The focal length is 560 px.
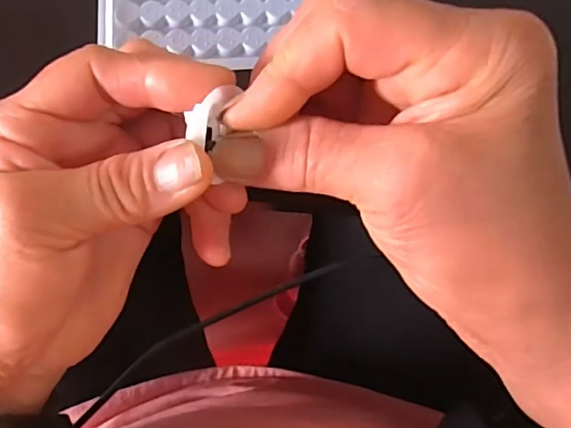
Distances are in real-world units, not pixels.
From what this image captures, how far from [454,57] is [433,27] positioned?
1.0cm

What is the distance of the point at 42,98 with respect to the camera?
180 mm

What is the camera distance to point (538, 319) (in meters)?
0.178

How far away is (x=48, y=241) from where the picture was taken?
165mm

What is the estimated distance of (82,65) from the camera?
0.592 feet

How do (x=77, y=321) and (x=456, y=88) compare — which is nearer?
(x=456, y=88)

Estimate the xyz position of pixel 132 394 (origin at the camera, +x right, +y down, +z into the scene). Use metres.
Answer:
(-0.099, 0.115, 0.350)

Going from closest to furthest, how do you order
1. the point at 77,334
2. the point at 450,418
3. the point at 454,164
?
the point at 454,164 < the point at 77,334 < the point at 450,418

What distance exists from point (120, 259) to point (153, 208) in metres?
0.047

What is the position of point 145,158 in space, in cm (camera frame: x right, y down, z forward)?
(-4.5, -1.8, 17.6)

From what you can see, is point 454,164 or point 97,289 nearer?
point 454,164

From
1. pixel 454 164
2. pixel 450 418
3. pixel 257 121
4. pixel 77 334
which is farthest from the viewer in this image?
pixel 450 418

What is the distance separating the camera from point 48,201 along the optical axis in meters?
0.163

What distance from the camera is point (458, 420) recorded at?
0.251 metres

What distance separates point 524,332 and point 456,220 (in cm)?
4.5

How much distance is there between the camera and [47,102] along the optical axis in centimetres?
18.0

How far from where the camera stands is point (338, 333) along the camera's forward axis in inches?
15.93

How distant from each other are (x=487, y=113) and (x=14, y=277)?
0.143 metres

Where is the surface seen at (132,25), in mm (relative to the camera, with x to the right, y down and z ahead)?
(-72, -88, 255)

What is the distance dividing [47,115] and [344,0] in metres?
0.100

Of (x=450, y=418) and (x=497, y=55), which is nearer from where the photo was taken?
(x=497, y=55)

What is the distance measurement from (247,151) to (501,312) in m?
0.089

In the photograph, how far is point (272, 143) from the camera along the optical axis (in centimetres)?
18.3
